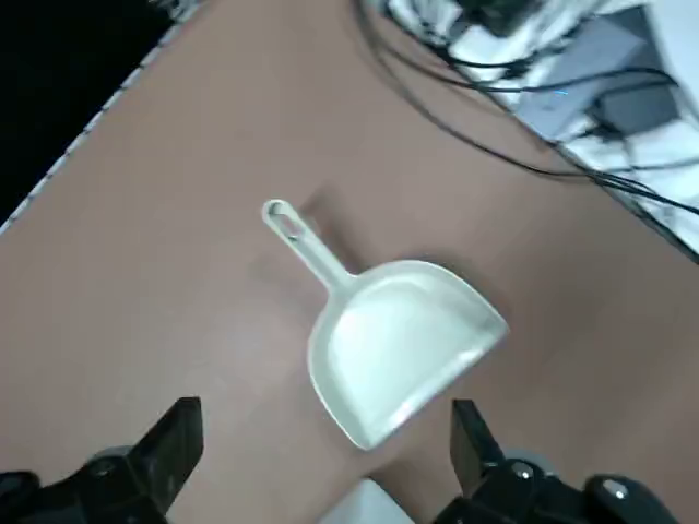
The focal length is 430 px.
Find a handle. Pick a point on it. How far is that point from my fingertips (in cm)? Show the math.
Where the fingertips would meet: pixel (329, 405), depth: about 15.6 cm
Handle: pixel (280, 215), depth: about 51.9 cm
Forward = object depth - fingertip depth = 51.9 - 15.6 = 36.3 cm
Right of the fingertips: about -7.9 cm
Down from the fingertips: about -11.5 cm
Total distance = sqrt(forward^2 + right^2 + down^2) = sqrt(36.3^2 + (-7.9)^2 + (-11.5)^2) = 38.9 cm
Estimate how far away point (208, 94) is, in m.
0.569
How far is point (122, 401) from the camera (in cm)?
55.4
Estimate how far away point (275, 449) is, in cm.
53.5
